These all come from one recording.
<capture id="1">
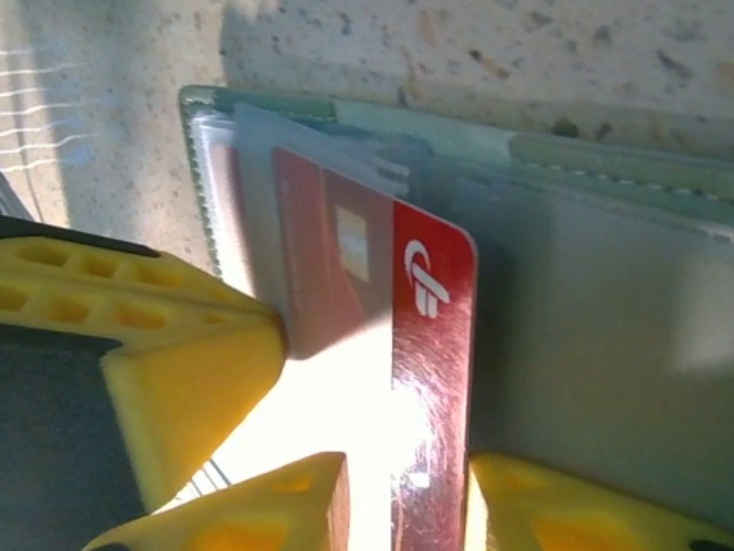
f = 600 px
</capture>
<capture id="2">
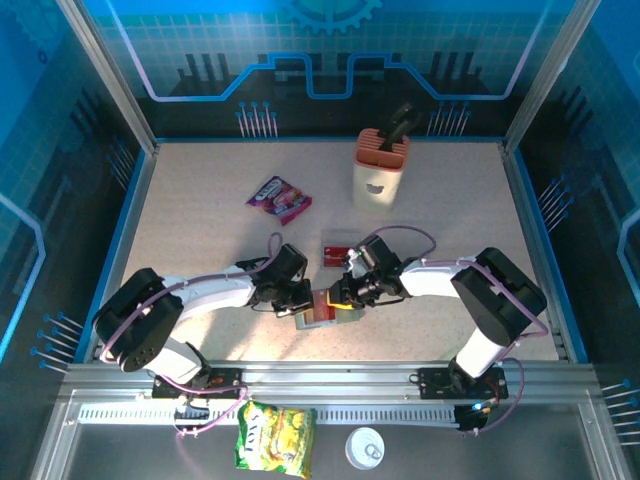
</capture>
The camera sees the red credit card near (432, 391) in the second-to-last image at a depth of 89 mm.
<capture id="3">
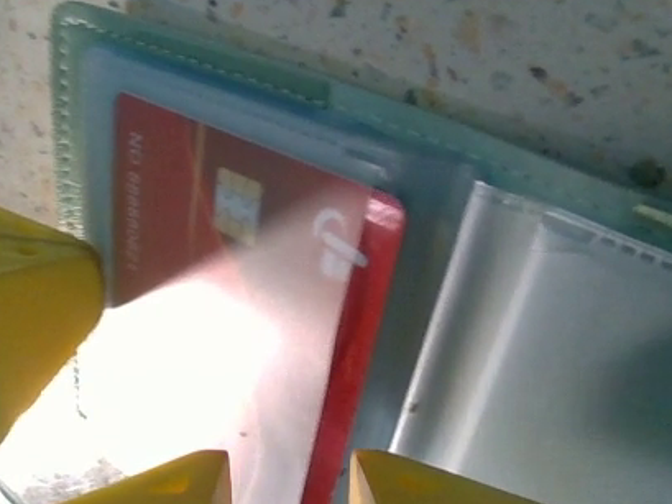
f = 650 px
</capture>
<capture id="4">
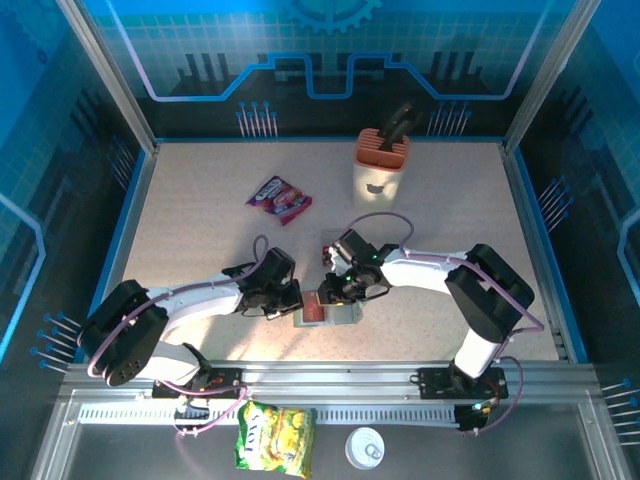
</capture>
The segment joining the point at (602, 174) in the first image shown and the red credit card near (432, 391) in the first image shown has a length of 39 mm.
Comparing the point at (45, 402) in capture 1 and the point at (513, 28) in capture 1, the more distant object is the point at (45, 402) in capture 1.
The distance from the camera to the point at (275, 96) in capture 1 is 125 mm.
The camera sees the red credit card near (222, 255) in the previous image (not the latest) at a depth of 104 mm.
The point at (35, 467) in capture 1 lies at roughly 104 mm from the camera.
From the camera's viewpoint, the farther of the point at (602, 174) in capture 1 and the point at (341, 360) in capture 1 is the point at (341, 360) in capture 1.
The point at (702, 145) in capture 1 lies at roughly 61 mm from the camera.
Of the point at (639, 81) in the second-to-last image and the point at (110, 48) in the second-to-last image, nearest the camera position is the point at (639, 81) in the second-to-last image.
